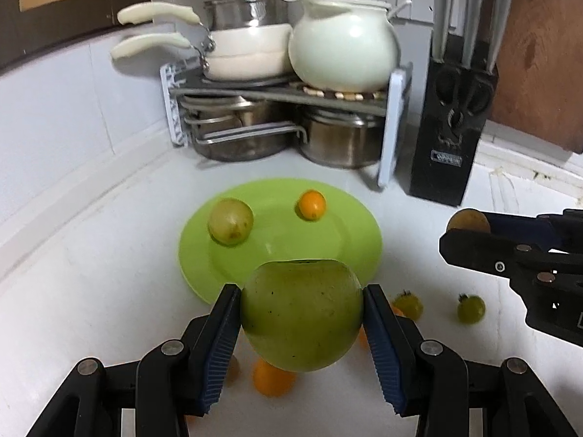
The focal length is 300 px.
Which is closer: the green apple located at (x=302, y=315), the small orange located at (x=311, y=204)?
the green apple
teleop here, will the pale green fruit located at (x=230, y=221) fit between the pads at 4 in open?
yes
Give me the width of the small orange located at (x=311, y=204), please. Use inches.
1.4 in
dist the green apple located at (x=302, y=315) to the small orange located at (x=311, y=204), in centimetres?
25.5 cm
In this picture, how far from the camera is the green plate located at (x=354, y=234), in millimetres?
331 mm
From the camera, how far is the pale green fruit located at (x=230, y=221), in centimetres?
30.5 cm
